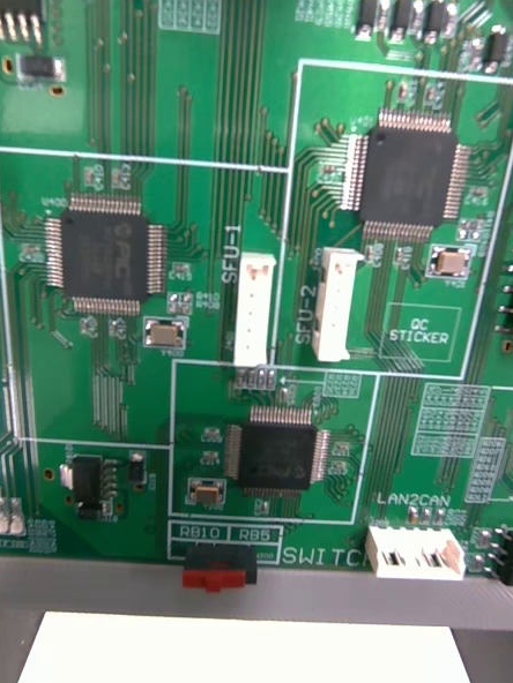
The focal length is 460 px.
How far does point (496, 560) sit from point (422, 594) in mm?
12

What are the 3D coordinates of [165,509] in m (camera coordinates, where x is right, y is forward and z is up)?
(-0.013, 0.064, -0.024)

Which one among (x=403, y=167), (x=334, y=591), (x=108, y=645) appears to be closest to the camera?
(x=403, y=167)

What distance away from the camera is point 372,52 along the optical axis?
46 millimetres

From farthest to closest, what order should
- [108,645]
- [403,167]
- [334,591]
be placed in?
[108,645] > [334,591] > [403,167]

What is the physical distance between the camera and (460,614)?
7.3 centimetres

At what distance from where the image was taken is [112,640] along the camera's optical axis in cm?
25.0

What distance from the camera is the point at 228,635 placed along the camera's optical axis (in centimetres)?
25.4

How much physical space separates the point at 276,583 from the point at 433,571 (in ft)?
0.075

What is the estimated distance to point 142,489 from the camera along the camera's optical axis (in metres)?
0.063

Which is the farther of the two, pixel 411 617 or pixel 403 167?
pixel 411 617

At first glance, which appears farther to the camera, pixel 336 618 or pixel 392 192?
pixel 336 618

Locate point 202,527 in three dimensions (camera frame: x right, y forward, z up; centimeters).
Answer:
(-0.8, 6.5, -2.7)

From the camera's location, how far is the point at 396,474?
6.3 centimetres

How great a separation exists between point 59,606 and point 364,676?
0.832 ft

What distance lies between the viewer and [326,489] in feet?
0.209

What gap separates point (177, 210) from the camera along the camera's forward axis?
0.051 metres

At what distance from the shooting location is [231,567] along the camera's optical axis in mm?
62

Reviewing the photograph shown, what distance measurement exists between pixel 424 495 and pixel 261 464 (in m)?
0.024

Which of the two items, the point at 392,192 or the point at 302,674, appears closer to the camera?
the point at 392,192

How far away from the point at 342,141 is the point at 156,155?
2.0 cm

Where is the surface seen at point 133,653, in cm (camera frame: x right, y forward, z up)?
(-6.9, 25.3, -17.4)

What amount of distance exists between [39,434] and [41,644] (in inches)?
10.14
